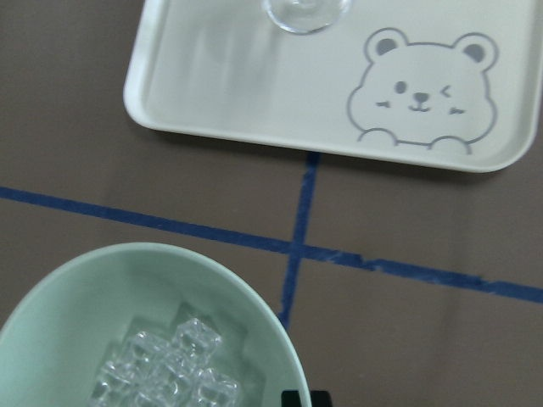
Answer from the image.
> how far is it the point at (332, 370) to the point at (517, 35)
[inches]
Roughly 10.8 inches.
> how far is it the point at (359, 264) to the point at (190, 301)
[inches]
Roughly 5.5 inches.
> how far is it the point at (420, 92) to the point at (119, 152)
[inches]
Roughly 9.7 inches.
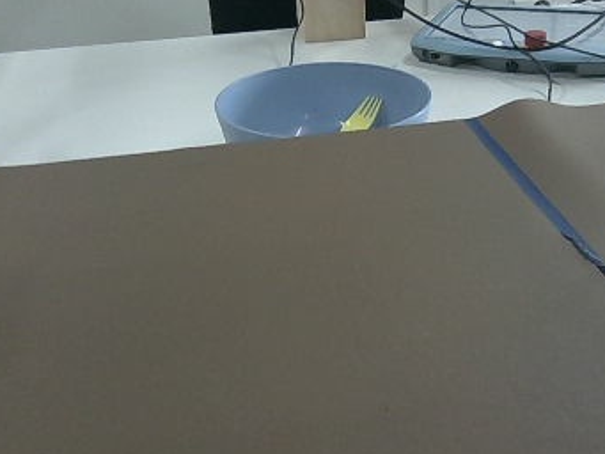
> how far is it the point at (0, 123) to the point at (398, 149)
[inches]
Roughly 22.6 inches.
> how far is it the point at (20, 180) to the point at (566, 337)
[inches]
Roughly 15.6 inches.
> how far is it the point at (602, 174) to the point at (336, 272)
[inches]
Roughly 8.4 inches.
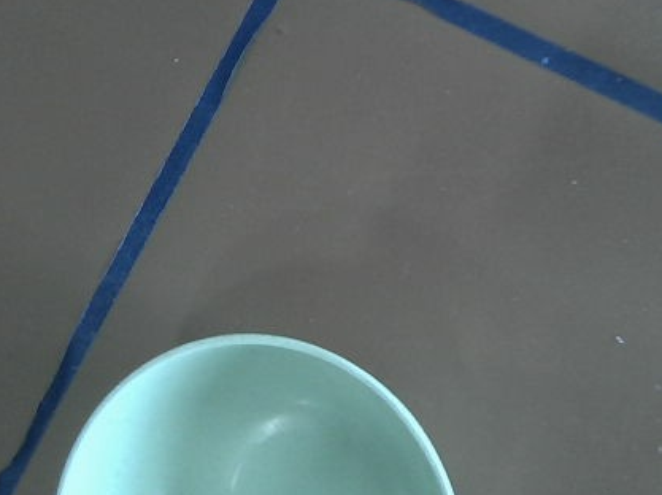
> how far is it the point at (448, 15) to the point at (148, 349)
[inches]
Roughly 6.2 inches.
> how far is it the point at (438, 156) to the point at (145, 10)
[inches]
Roughly 4.8 inches.
> how far is it the point at (581, 462) to the point at (318, 284)
[inches]
Roughly 4.1 inches.
